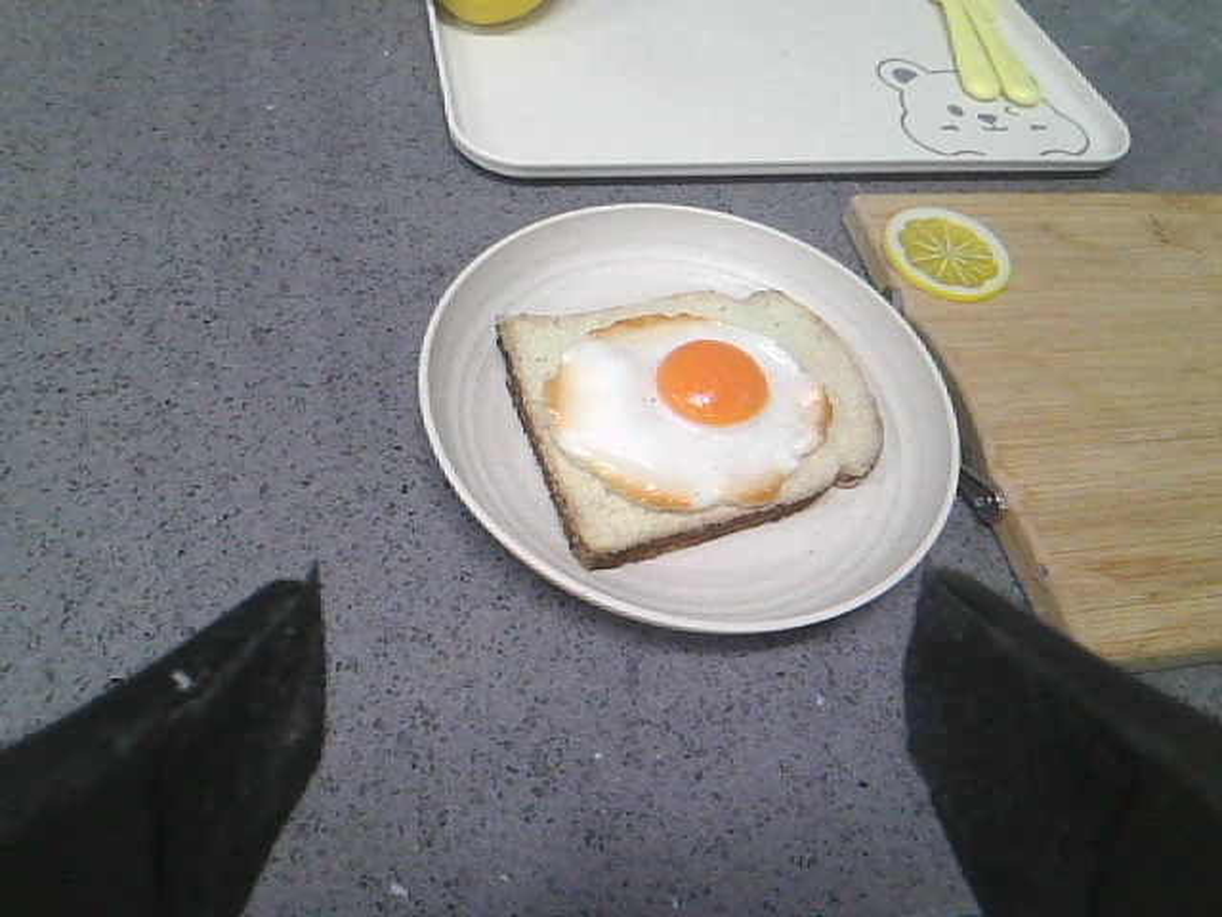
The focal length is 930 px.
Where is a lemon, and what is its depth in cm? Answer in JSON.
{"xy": [940, 249], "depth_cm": 42.9}
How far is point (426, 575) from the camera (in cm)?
30.7
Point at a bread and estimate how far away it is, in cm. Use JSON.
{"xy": [613, 530], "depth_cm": 30.8}
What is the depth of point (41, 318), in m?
0.348
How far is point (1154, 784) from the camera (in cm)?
7.0
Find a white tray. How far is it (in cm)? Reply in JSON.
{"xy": [587, 86], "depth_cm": 49.4}
